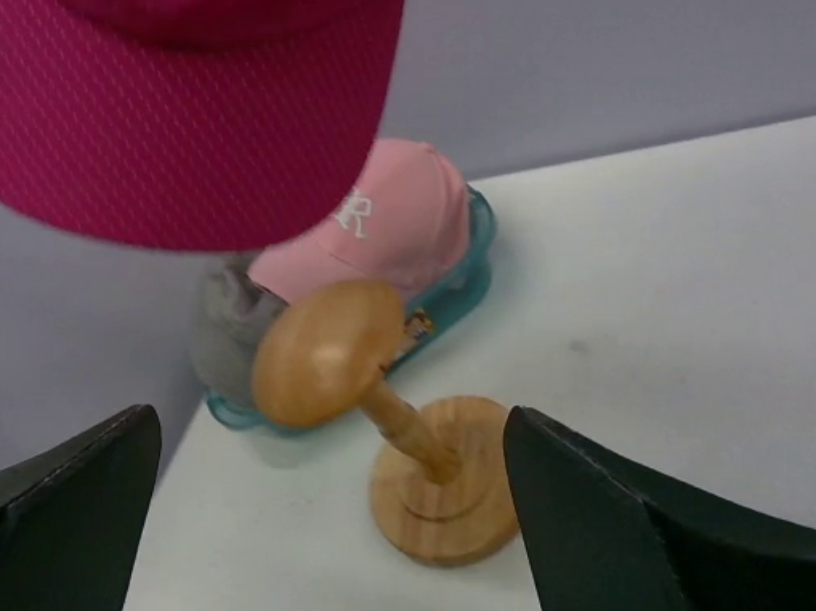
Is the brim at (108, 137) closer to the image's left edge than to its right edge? yes
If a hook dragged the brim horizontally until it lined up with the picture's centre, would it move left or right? right
